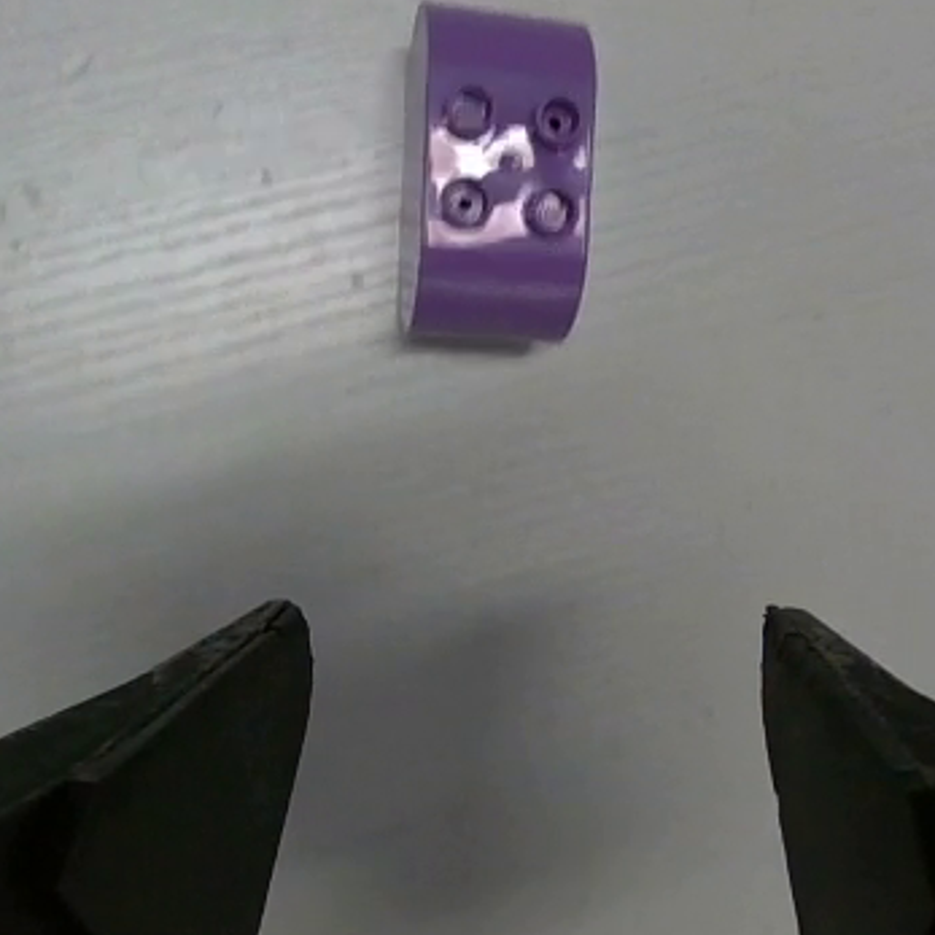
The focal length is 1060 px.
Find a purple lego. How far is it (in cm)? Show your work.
Position in the image: (502, 84)
Opposite edges: (490, 337), (505, 14)
Size in pixels = √((505 - 490)² + (337 - 14)²) = 323 px
Actual size ≈ 5.9 cm
Depth = focal length · actual size / size in pixels = 1060 · 5.9 / 323 = 19.4 cm
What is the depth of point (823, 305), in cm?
25.4
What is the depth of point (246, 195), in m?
0.218
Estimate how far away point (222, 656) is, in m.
0.120
